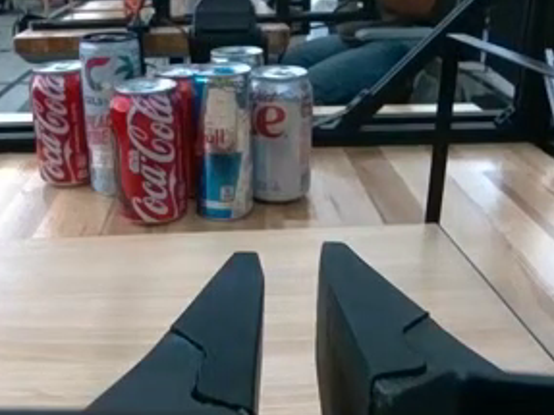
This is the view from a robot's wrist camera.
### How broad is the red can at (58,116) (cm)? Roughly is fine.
My estimate is 5 cm.

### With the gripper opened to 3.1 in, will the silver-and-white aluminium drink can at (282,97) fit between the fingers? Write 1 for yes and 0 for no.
1

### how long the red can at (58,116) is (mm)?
I'd put the red can at (58,116) at 126 mm.

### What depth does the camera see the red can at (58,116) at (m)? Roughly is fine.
It's roughly 0.63 m from the lens.

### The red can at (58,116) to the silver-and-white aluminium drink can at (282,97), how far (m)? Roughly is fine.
It comes to 0.23 m.

